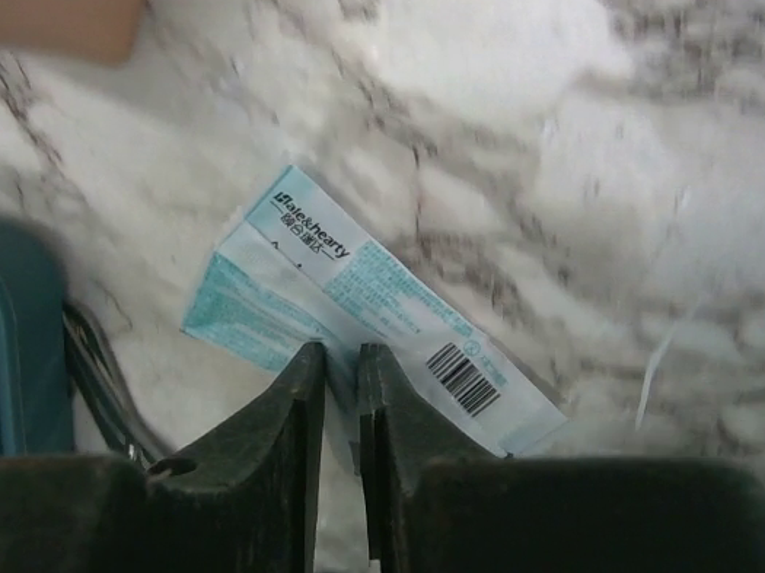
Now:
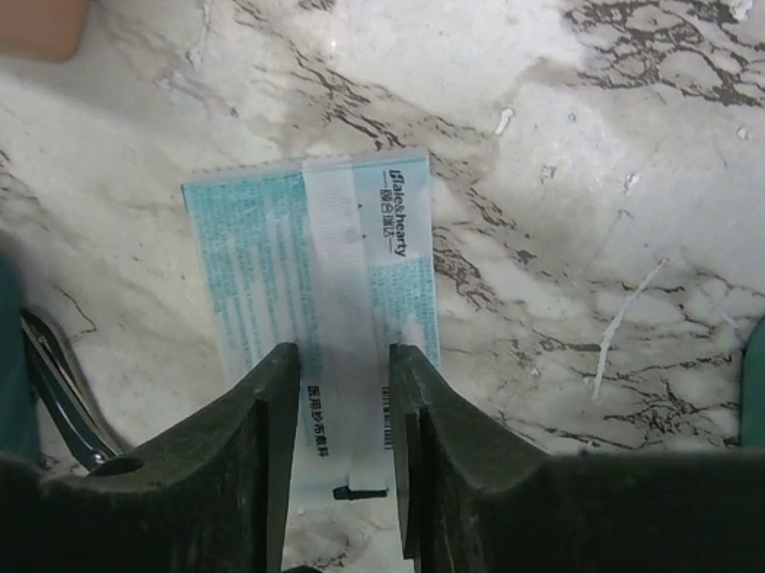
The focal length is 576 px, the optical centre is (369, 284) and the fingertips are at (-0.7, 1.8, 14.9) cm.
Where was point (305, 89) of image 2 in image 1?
[345, 99]
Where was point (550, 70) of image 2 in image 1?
[596, 81]
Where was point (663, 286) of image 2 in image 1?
[716, 312]
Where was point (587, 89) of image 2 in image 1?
[637, 101]
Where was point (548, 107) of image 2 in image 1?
[594, 119]
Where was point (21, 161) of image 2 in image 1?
[72, 161]
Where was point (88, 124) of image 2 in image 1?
[135, 128]
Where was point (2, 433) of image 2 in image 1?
[33, 423]
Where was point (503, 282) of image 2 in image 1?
[541, 299]
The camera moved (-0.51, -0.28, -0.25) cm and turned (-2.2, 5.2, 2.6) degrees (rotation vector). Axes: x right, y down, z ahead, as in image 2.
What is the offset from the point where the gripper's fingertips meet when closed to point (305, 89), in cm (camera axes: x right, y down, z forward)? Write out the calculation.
Match in image 1: (345, 99)
Lens distortion: small
With the camera's turn undone = (345, 99) rotated by (2.2, -5.2, -2.6) degrees = (283, 75)
Disparity in x = 283 - 305 = -22 px
Pixels from centre = 283 - 369 = -86 px
Depth = (focal length · move right - pixels from centre · move ahead) / disparity = (576 · (-0.51) - (-86) · (-0.25)) / (-22) = (-293.76 - 21.5) / (-22) = -315.26 / (-22) = 14.3 cm
Right of the camera = (x - centre x) · depth / focal length = (305 - 369) · 14.3 / 576 = -1.6 cm
Down from the camera = (y - centre y) · depth / focal length = (89 - 284) · 14.3 / 576 = -4.8 cm
Offset = (right, down, depth) - fingertips = (-1.6, -4.8, 14.3) - (-0.7, 1.8, 14.9) = (-0.9, -6.6, -0.6) cm
Between the fingers? no
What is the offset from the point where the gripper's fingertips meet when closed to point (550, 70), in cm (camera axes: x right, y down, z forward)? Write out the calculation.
Match in image 1: (596, 81)
Lens distortion: small
With the camera's turn undone = (596, 81) rotated by (2.2, -5.2, -2.6) degrees = (531, 54)
Disparity in x = 531 - 550 = -19 px
Pixels from centre = 531 - 369 = 162 px
Depth = (focal length · move right - pixels from centre · move ahead) / disparity = (576 · (-0.51) - 162 · (-0.25)) / (-19) = (-293.76 - (-40.5)) / (-19) = -253.26 / (-19) = 13.3 cm
Right of the camera = (x - centre x) · depth / focal length = (550 - 369) · 13.3 / 576 = 4.2 cm
Down from the camera = (y - centre y) · depth / focal length = (70 - 284) · 13.3 / 576 = -4.9 cm
Offset = (right, down, depth) - fingertips = (4.2, -4.9, 13.3) - (-0.7, 1.8, 14.9) = (4.9, -6.7, -1.6) cm
Between the fingers? no
